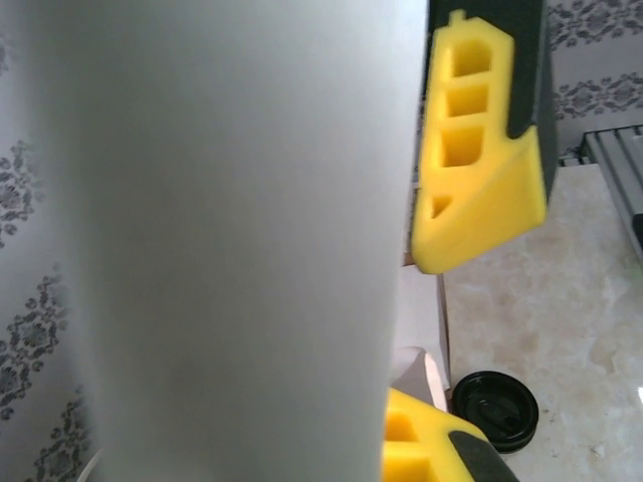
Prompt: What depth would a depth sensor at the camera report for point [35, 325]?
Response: Roughly 51.0cm

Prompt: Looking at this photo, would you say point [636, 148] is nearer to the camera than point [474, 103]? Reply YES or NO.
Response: NO

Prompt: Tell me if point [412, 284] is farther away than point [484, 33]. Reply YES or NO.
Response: YES

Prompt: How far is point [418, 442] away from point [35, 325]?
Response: Roughly 59.3cm

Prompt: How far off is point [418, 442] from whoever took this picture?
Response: Roughly 6.2cm

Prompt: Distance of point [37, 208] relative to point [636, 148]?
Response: Roughly 93.0cm

